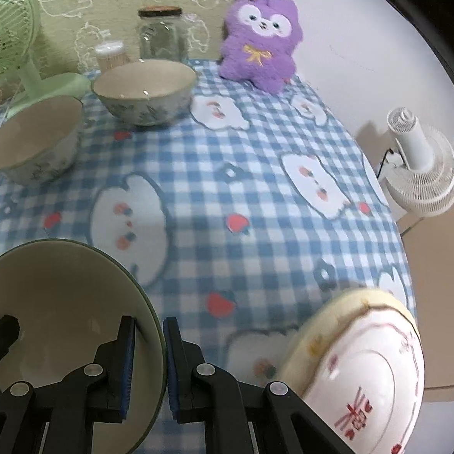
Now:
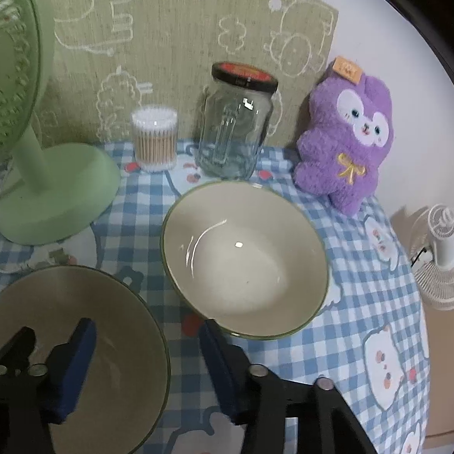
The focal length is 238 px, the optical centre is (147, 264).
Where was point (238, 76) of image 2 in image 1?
[153, 11]
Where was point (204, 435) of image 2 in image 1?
[122, 190]
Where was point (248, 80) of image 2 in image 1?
[161, 11]
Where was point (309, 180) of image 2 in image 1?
[228, 69]
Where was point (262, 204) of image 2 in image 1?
[162, 67]
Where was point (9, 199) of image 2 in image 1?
[17, 106]
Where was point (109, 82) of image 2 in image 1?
[82, 33]
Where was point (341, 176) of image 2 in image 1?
[250, 61]
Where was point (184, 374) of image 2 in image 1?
[112, 157]
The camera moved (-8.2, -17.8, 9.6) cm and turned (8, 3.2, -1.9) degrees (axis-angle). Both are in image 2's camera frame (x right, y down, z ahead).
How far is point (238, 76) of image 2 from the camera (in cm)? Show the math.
Same point in image 1: (153, 11)
Lens distortion: too large to triangulate
Estimated depth ≈ 15.9 cm
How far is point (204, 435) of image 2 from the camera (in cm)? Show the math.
Same point in image 1: (122, 190)
Lens distortion: too large to triangulate
Estimated depth ≈ 14.7 cm
